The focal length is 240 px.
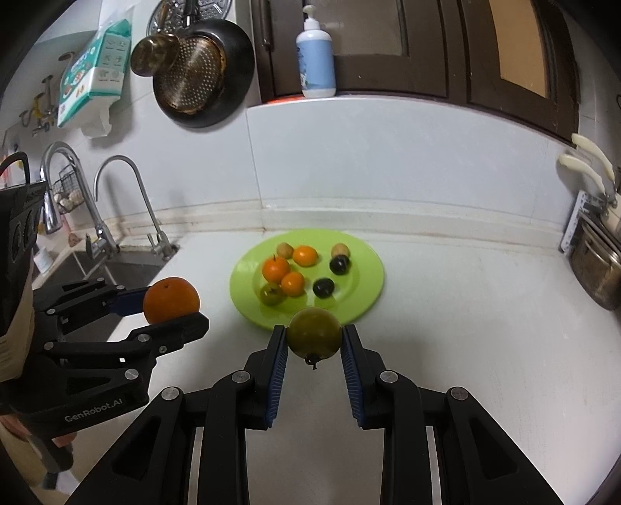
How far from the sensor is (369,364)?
8.6cm

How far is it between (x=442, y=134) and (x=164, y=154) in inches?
21.88

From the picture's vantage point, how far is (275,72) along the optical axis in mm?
342

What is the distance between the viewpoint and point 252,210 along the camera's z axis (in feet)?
1.51

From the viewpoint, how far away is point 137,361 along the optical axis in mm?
85

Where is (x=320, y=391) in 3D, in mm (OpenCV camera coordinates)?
(7, 124, 217)

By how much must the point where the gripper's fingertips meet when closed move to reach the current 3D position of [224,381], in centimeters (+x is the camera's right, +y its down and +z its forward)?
(-3.2, 0.3, -5.7)

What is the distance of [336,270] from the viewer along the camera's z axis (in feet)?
1.10

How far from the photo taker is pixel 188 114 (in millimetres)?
322

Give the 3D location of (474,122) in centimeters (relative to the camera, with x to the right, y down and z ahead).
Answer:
(27.0, -24.3, 27.8)

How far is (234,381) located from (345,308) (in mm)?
220

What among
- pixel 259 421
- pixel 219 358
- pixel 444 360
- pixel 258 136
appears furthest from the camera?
pixel 258 136

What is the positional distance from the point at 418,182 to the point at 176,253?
496 millimetres

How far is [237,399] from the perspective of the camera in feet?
0.22

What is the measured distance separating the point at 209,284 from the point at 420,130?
42.8 cm

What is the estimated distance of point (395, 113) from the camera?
30.9 cm

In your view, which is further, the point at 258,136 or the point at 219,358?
the point at 258,136

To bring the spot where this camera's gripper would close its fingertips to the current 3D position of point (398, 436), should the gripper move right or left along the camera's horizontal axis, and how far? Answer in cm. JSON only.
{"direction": "right", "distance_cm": 2.1}

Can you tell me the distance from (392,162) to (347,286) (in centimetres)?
22.6

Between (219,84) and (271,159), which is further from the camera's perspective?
(271,159)

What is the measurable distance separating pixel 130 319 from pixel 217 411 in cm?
37.2

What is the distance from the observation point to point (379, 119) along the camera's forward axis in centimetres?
32.2

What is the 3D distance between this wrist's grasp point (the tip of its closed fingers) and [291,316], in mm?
158

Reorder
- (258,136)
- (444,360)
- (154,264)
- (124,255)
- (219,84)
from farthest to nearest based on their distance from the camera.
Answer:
(124,255), (154,264), (258,136), (219,84), (444,360)

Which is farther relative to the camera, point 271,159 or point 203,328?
point 271,159

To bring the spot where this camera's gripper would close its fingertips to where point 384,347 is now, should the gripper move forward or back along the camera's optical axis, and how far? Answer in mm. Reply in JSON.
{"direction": "forward", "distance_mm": 121}

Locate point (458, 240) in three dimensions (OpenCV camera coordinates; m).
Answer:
(0.279, -0.051, 0.401)
